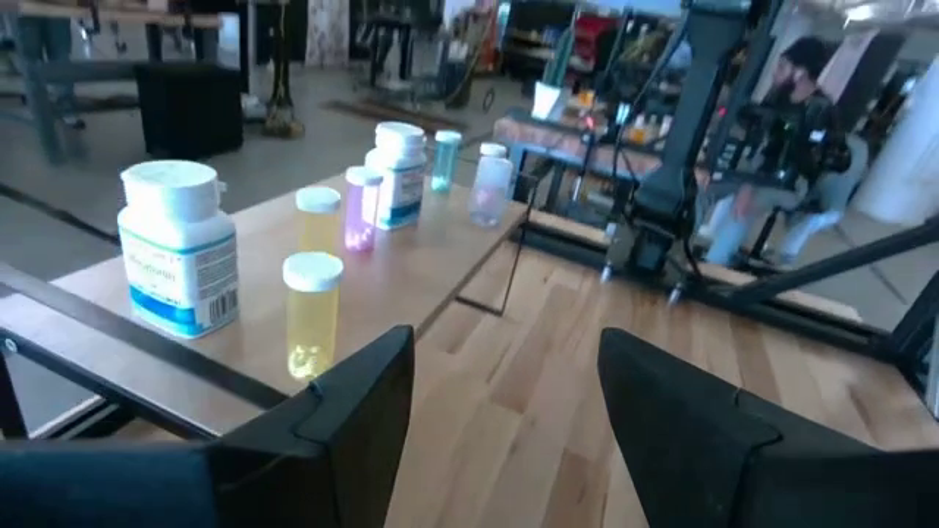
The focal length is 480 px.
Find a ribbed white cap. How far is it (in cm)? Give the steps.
Position in the image: (311, 269)
Edges: (283, 272), (342, 272)
Size in the image = 342 − 283 = 59 px
Physical size ≈ 2.5 cm
Distance from the camera = focal length × physical size ÷ size in the image = 480 × 2.5 ÷ 59 = 20.3 cm
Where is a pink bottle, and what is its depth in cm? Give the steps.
Position in the image: (363, 181)
Edges: (360, 251), (364, 168)
Size in the image = √((364 − 360)² + (251 − 168)²) = 83 px
Physical size ≈ 6.3 cm
Distance from the camera = focal length × physical size ÷ size in the image = 480 × 6.3 ÷ 83 = 36.4 cm
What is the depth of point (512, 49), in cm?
463.0
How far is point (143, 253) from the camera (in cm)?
22.5
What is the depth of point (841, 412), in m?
0.541
